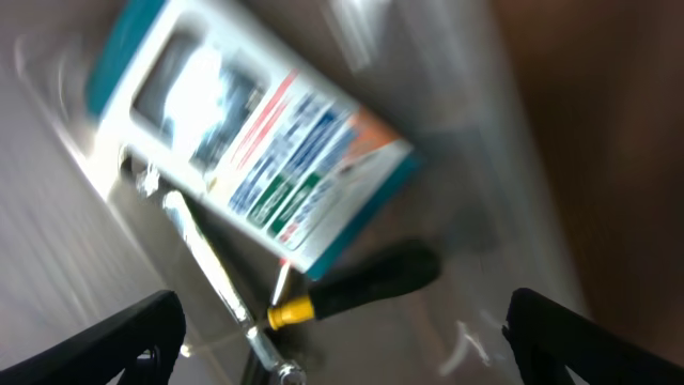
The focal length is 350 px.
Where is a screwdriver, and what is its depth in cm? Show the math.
Position in the image: (398, 272)
Edges: (267, 313), (436, 256)
Span in the image = sqrt((436 - 267)^2 + (313 - 256)^2) = 178 px
Actual span ≈ 10.9 cm
Distance = focal length * actual span / span in the image = 350 * 10.9 / 178 = 21.4 cm
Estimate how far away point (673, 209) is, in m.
0.231
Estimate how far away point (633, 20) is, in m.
0.204
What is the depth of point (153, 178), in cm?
19.4
